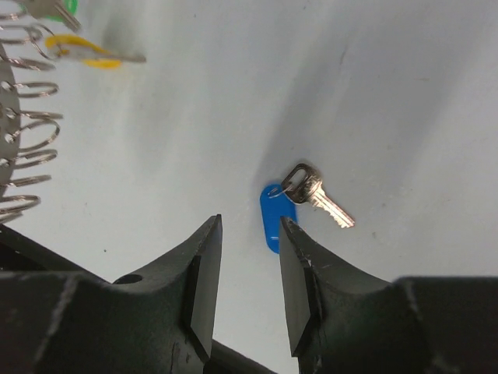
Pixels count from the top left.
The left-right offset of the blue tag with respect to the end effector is 1.7 centimeters right.
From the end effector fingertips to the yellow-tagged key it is 17.7 centimeters.
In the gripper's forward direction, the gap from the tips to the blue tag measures 3.8 centimeters.
